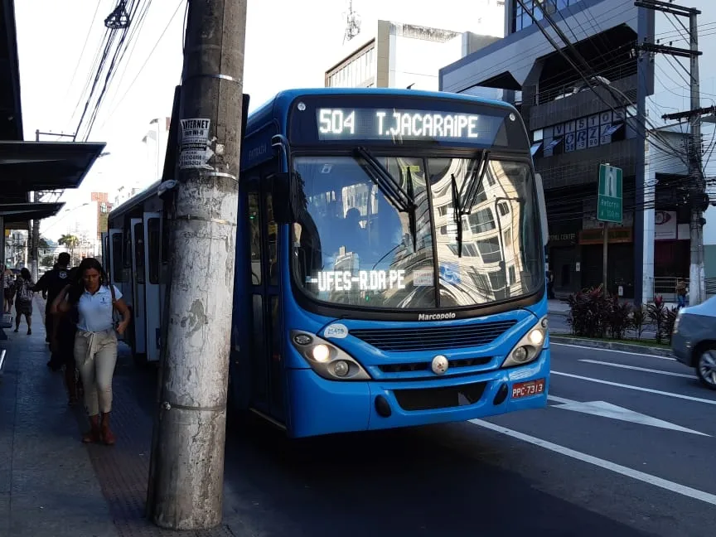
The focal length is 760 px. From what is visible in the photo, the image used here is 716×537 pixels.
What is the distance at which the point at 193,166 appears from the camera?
4778 mm

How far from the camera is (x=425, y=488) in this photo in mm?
6012

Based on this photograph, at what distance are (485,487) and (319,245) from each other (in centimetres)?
229

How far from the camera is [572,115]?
4257 centimetres

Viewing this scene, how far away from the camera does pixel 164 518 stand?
15.4 feet

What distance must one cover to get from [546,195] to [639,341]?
91.6ft

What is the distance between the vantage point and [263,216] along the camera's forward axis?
6.63m

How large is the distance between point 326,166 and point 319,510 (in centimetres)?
262

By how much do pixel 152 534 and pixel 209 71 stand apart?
2917 mm

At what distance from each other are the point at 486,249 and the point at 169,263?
2.74 m

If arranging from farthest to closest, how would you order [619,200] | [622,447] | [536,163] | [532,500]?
1. [536,163]
2. [619,200]
3. [622,447]
4. [532,500]

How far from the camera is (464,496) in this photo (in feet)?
19.0

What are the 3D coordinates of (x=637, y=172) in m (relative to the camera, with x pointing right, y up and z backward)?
(13.35, 4.58, -37.45)

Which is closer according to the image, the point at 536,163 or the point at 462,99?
the point at 462,99

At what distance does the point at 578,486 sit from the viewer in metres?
6.07

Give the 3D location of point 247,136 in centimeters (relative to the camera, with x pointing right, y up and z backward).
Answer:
(-105, 125, -717)

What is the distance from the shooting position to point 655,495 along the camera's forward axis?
5.83m

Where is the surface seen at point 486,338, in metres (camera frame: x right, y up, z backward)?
(1.05, -0.57, -6.31)

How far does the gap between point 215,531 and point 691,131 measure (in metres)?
26.7

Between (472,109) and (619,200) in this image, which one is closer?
(472,109)

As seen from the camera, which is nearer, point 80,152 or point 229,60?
point 229,60

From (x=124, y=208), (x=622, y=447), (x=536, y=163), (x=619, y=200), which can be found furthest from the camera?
(x=536, y=163)

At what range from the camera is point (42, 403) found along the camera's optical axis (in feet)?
29.6
